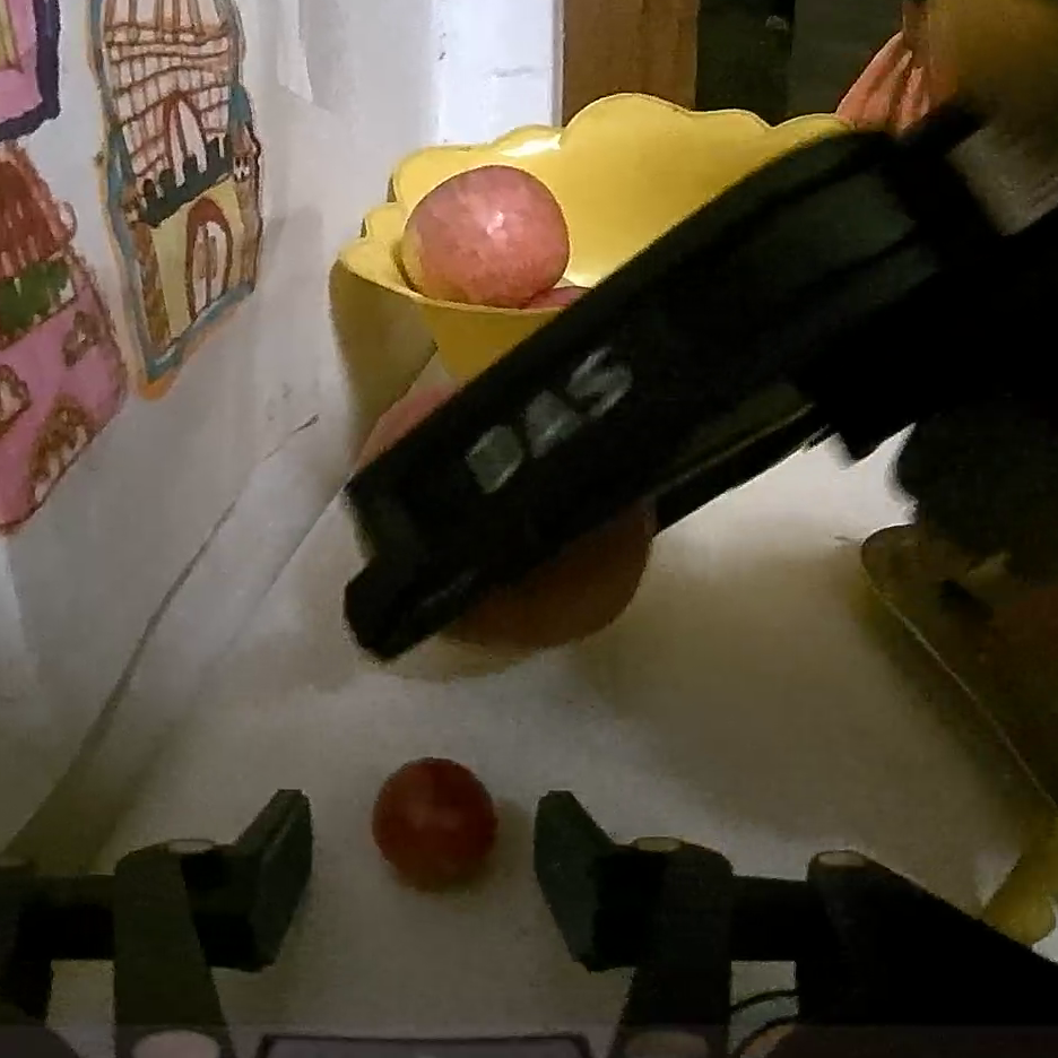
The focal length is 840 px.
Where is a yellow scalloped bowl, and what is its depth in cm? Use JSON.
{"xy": [631, 166], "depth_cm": 35.7}
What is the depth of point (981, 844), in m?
0.16
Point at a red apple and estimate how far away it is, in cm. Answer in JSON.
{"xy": [486, 237], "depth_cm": 27.8}
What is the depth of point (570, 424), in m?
0.10
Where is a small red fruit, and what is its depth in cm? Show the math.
Position in the image: (436, 814)
Opposite edges: (389, 777), (481, 868)
Size in the image = sqrt((481 - 389)**2 + (868 - 777)**2) = 129 px
Physical size ~ 2.6 cm
Depth = focal length * physical size / size in the image = 840 * 2.6 / 129 = 16.9 cm
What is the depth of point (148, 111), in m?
0.14
